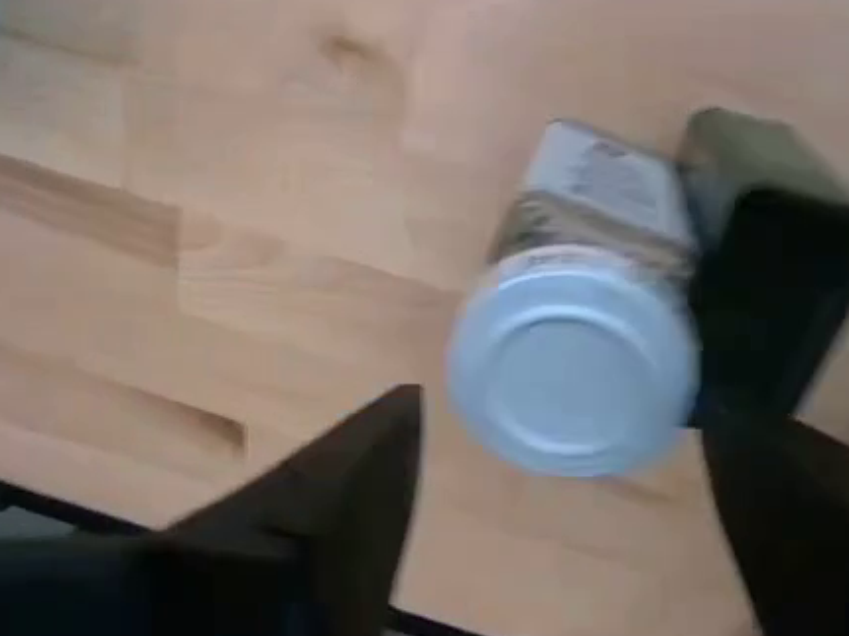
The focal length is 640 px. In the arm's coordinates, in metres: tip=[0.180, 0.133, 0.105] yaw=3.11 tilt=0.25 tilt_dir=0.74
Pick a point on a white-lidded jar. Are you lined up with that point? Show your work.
White-lidded jar: at (572, 375)
Where the gripper would land: (568, 378)
Error right in the picture ≈ 0.001 m
Error up in the picture ≈ 0.001 m
Picture right, in the arm's axes = (cos(yaw), sin(yaw)) = (cos(3.11), sin(3.11)) = (-1.000, 0.032)
Picture up, in the arm's axes = (-sin(yaw), cos(yaw)) = (-0.032, -1.000)
Move = error right * picture right + error up * picture up = 0.001 * (-1.000, 0.032) + 0.001 * (-0.032, -1.000) = (-0.001, -0.001) m
Target = tip + move = (0.180, 0.133) + (-0.001, -0.001) = (0.179, 0.132) m
Length of the move = sqrt((-0.001)^2 + (-0.001)^2) = 0.001 m
Lined up (within 0.02 m)? 0.001 < 0.02, so yes
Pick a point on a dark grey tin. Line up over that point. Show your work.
Dark grey tin: at (765, 237)
Where the gripper would land: (568, 378)
Error right in the picture ≈ 0.034 m
Error up in the picture ≈ 0.019 m
Picture right, in the arm's axes = (cos(yaw), sin(yaw)) = (cos(3.11), sin(3.11)) = (-1.000, 0.032)
Picture up, in the arm's axes = (-sin(yaw), cos(yaw)) = (-0.032, -1.000)
Move = error right * picture right + error up * picture up = 0.034 * (-1.000, 0.032) + 0.019 * (-0.032, -1.000) = (-0.035, -0.018) m
Target = tip + move = (0.180, 0.133) + (-0.035, -0.018) = (0.145, 0.115) m
Length of the move = sqrt((-0.035)^2 + (-0.018)^2) = 0.039 m
Already lined up (within 0.02 m)? 0.039 >= 0.02, so no
